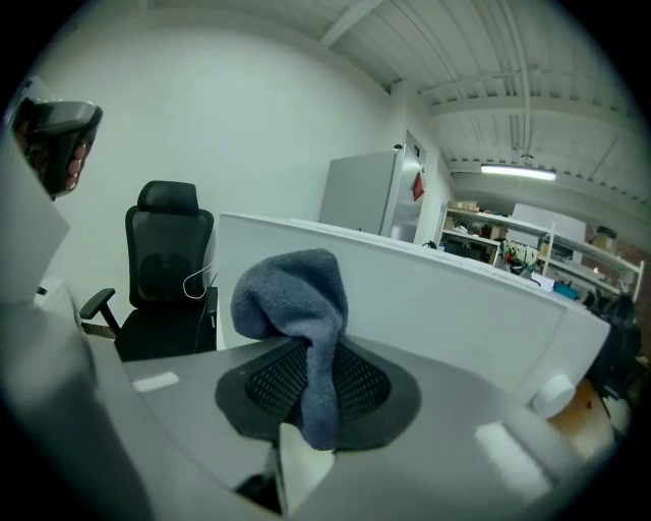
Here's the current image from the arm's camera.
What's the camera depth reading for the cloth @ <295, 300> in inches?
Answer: 3.7 inches
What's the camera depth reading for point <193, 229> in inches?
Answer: 27.7 inches
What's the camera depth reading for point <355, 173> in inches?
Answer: 33.5 inches
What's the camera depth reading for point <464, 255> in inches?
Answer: 78.9 inches
